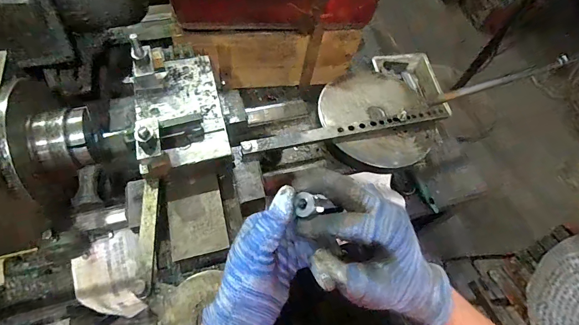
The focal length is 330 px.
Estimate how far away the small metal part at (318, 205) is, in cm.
28.8
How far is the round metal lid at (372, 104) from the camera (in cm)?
54.3
